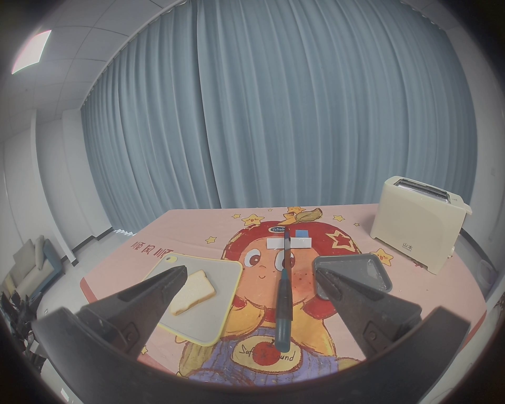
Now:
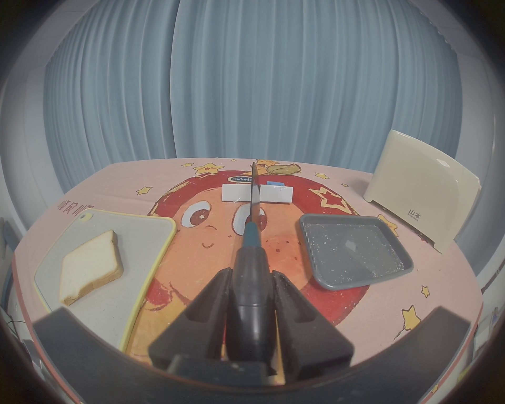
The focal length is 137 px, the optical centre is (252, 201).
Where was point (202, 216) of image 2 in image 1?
[256, 259]
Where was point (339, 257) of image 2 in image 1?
hidden
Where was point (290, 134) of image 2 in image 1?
[315, 169]
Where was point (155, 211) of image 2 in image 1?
[225, 256]
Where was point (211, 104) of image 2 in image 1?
[244, 152]
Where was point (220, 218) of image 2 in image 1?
[267, 260]
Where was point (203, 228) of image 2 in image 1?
[258, 267]
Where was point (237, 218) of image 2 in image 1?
[277, 260]
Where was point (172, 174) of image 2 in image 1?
[228, 225]
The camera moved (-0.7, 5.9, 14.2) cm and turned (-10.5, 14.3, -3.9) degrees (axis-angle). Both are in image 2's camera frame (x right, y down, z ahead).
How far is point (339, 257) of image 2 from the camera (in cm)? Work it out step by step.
Same point in image 1: hidden, so can't triangulate
Depth by eye: about 13.2 cm
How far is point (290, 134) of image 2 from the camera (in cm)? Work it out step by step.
Same point in image 1: (315, 169)
Lens distortion: too large to triangulate
Depth by eye: about 81.1 cm
